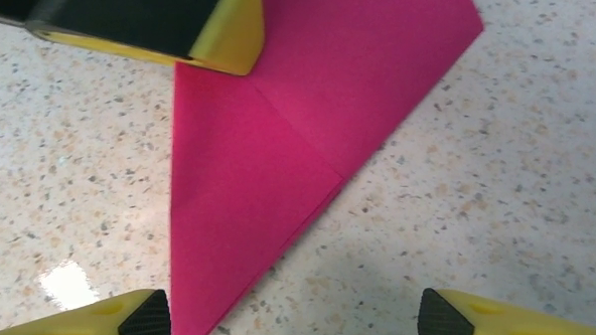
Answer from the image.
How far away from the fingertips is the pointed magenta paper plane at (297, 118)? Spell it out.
nine centimetres
